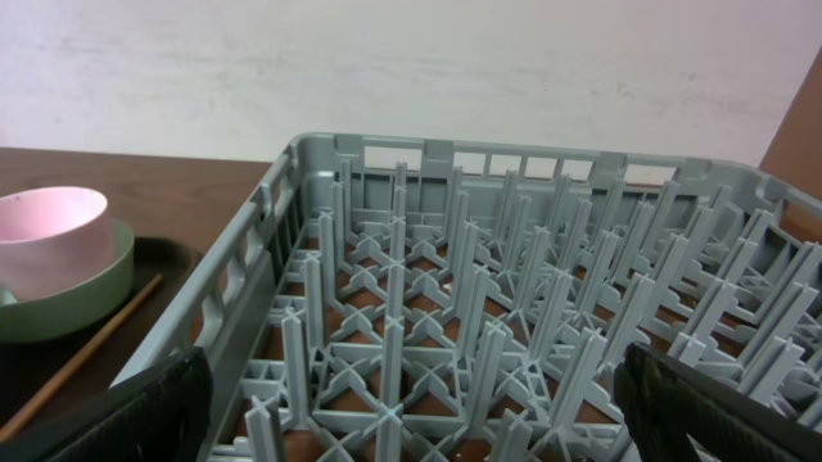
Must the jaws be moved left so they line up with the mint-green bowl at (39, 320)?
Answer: Yes
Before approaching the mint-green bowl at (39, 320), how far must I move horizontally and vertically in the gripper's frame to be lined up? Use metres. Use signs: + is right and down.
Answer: [-0.249, 0.100]
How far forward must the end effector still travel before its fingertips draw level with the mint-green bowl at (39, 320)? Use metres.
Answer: 0.154
